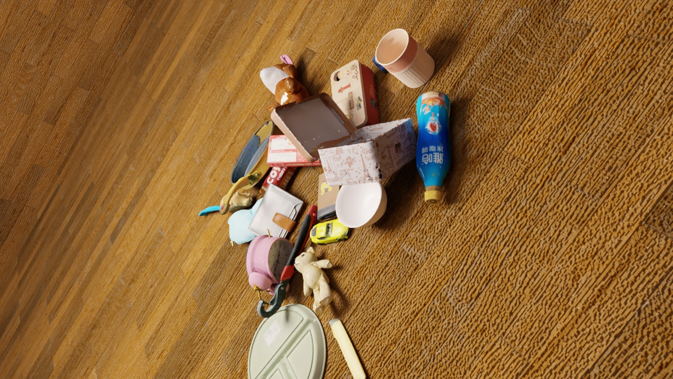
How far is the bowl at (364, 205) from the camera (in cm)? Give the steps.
Edges: (335, 204), (386, 204)
Physical size ≈ 10.4 cm
Size in pixels = 386 - 335 = 51 px
Focal length ≈ 480 px
Depth = focal length × physical size / size in pixels = 480 × 10.4 / 51 = 97.9 cm
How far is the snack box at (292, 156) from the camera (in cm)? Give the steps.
Edges: (267, 161), (320, 161)
Physical size ≈ 12.8 cm
Size in pixels = 320 - 267 = 53 px
Depth = focal length × physical size / size in pixels = 480 × 12.8 / 53 = 115.9 cm
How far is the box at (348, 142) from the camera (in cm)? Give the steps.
Edges: (270, 114), (414, 157)
Physical size ≈ 29.8 cm
Size in pixels = √((414 - 270)² + (157 - 114)²) = 150 px
Depth = focal length × physical size / size in pixels = 480 × 29.8 / 150 = 95.4 cm
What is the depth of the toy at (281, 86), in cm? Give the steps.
Edges: (280, 56), (302, 100)
Physical size ≈ 13.3 cm
Size in pixels = √((302 - 280)² + (100 - 56)²) = 49 px
Depth = focal length × physical size / size in pixels = 480 × 13.3 / 49 = 130.3 cm
